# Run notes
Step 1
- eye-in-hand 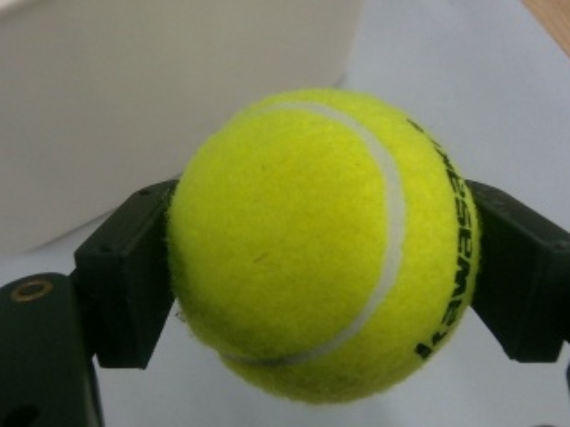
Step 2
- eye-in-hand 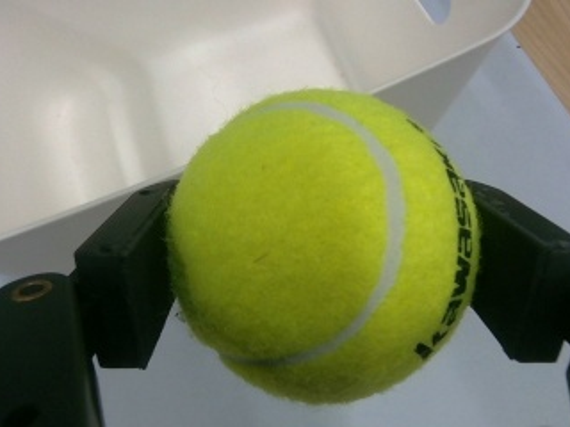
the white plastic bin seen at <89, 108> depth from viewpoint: 29.6 cm
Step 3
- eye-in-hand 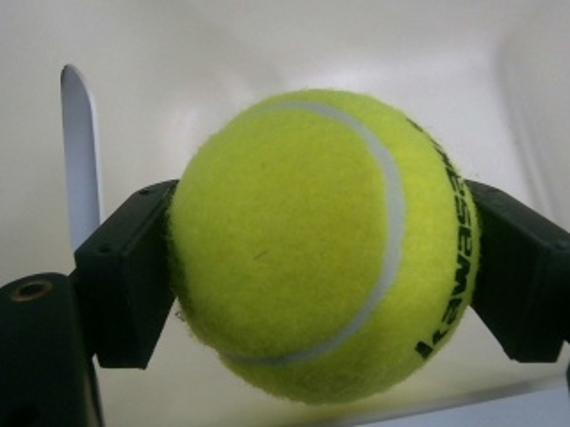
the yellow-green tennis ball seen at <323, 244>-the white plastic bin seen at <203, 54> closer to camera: the yellow-green tennis ball
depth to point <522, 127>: 24.7 cm
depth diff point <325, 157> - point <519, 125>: -18.2 cm
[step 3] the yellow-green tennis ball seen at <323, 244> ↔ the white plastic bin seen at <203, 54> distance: 20.8 cm
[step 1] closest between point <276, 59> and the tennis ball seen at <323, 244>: the tennis ball seen at <323, 244>
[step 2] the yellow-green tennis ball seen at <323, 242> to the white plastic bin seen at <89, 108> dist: 29.4 cm
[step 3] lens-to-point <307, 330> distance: 6.4 cm
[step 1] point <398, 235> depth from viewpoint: 6.1 cm
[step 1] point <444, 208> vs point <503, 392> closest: point <444, 208>
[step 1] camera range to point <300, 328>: 6.3 cm
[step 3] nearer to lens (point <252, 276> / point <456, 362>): point <252, 276>
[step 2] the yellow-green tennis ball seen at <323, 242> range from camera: 6.2 cm
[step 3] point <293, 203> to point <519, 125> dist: 24.3 cm
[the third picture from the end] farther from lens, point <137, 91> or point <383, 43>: point <383, 43>
